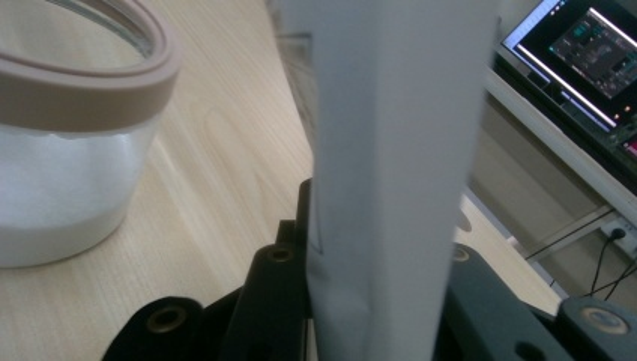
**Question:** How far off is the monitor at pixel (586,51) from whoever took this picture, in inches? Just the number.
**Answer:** 49.9

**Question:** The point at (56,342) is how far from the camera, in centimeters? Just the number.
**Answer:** 11.7

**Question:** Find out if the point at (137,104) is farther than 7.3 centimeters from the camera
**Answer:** yes

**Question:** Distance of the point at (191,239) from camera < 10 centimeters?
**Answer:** no

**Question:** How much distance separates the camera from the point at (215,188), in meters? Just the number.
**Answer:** 0.208

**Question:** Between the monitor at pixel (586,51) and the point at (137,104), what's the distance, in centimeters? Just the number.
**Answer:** 168.1

